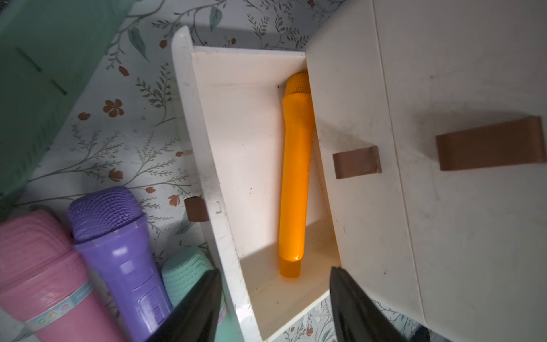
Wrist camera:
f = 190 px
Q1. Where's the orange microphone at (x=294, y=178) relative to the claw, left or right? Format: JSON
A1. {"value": "right"}

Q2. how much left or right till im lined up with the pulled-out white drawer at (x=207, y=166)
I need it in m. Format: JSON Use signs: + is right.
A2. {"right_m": -0.052}

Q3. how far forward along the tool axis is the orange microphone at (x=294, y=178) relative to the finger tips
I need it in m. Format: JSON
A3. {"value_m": 0.144}

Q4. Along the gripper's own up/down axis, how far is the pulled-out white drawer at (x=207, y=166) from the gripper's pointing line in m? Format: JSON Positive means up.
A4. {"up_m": 0.022}

